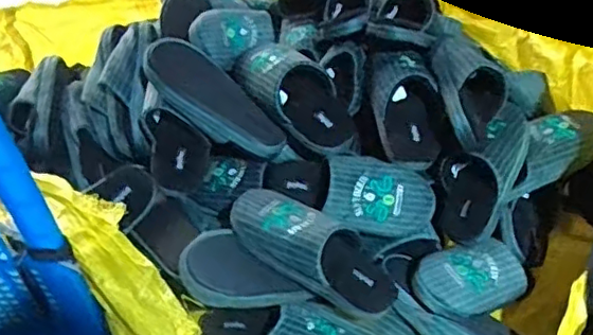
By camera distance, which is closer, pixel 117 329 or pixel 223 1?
pixel 117 329

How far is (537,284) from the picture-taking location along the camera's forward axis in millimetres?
1000

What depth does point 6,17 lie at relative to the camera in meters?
1.197

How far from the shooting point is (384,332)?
2.894ft

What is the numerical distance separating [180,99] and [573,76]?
0.686 meters

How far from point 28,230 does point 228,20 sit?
1.594 feet

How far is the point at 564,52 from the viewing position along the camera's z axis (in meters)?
1.141

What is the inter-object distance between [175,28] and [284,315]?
1.805ft

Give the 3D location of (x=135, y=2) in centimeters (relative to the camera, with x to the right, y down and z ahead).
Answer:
(-39.4, -40.2, 150.7)

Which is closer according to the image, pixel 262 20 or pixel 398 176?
pixel 398 176

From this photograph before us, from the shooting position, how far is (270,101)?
3.137 ft

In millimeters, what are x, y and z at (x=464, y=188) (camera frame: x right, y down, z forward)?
(269, 33, 988)

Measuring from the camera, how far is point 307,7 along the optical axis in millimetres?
1154

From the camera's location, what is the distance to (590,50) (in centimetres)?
112.6

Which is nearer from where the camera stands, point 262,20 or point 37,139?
point 37,139

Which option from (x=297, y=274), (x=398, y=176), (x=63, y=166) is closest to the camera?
(x=297, y=274)

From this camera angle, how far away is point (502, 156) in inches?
36.65

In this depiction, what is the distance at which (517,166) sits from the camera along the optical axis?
3.089 feet

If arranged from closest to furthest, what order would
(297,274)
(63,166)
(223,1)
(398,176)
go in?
1. (297,274)
2. (398,176)
3. (63,166)
4. (223,1)

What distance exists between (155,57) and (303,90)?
0.806 feet

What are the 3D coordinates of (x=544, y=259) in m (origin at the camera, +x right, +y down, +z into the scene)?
(0.404, 0.149, 1.005)

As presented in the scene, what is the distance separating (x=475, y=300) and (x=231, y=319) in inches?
14.26
